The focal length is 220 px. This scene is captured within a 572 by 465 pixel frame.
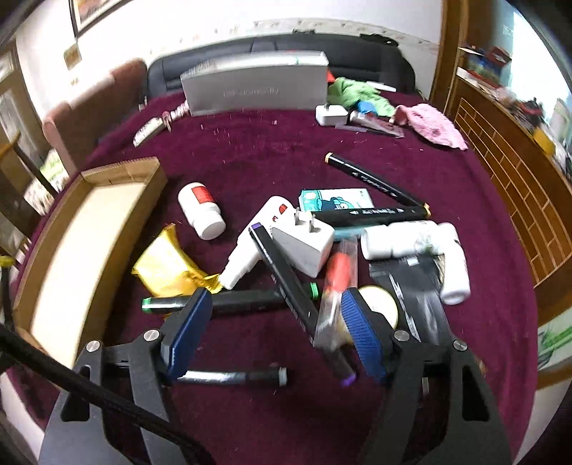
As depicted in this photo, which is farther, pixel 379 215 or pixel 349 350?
pixel 379 215

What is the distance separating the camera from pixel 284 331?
0.535 feet

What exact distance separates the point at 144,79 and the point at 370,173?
1.798 meters

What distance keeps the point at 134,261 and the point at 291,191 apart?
7.72 inches

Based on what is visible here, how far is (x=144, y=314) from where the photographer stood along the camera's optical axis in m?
0.174

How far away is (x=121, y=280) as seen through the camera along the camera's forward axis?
19.5 cm

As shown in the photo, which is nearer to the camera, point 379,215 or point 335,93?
point 379,215

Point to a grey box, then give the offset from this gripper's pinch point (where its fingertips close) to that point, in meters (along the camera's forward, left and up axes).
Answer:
(256, 87), offset (0.210, 0.036, 0.308)

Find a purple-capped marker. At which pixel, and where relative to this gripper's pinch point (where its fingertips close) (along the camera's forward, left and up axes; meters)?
(286, 282), offset (0.028, -0.007, 0.003)

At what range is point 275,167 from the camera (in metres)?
0.277

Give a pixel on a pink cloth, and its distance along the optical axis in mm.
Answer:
[433,125], 284 mm

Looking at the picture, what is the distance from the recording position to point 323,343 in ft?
0.428

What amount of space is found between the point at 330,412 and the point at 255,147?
1.073 ft

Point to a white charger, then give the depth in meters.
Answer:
(307, 246), 0.155 meters

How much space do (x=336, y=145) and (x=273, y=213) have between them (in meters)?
0.180

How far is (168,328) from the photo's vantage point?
7.6cm

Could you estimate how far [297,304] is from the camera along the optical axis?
151 millimetres

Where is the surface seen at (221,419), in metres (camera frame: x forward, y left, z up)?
(0.122, 0.041, -0.141)

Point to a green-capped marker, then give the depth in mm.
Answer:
(243, 298), 162 mm

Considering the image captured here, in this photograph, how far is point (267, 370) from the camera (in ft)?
0.457

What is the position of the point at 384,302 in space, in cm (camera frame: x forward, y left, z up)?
(13.8, -7.7, -4.7)

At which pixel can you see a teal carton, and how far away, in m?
(336,199), 0.211 m

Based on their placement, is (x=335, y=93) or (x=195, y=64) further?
(x=195, y=64)
